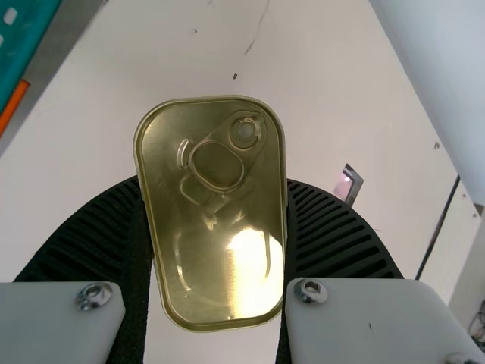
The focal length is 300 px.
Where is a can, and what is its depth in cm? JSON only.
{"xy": [209, 153], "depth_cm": 10.9}
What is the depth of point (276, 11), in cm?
32.4
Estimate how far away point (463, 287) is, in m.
0.959
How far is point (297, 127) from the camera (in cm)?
37.6
